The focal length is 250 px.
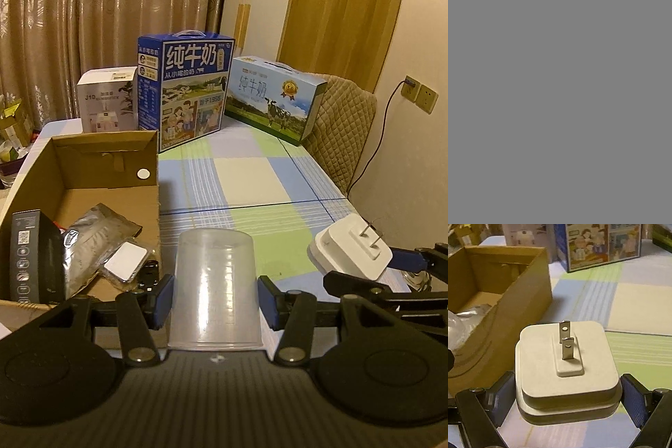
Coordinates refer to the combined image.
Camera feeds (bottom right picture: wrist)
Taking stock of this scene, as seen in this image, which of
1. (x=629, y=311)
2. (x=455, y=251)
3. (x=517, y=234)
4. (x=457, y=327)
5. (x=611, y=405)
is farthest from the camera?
(x=455, y=251)

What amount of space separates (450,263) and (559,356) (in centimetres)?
48.6

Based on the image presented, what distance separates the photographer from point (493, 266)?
55.7 cm

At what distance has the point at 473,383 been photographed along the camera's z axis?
0.328 meters

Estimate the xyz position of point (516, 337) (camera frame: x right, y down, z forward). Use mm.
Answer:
(-75, 4, 433)

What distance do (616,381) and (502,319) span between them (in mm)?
282

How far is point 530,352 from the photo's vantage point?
137 mm

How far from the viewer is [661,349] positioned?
434mm

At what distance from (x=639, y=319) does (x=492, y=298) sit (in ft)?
1.123

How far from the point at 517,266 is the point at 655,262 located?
0.384 metres

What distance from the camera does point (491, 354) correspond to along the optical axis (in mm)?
361

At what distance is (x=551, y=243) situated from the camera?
2.192 feet

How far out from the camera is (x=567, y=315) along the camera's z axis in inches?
20.92

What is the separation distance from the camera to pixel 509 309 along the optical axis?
0.390 metres

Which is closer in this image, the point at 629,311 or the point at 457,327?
the point at 457,327

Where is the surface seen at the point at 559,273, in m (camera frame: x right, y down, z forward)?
(-0.001, -0.165, 0.661)

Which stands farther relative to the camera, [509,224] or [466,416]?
[509,224]
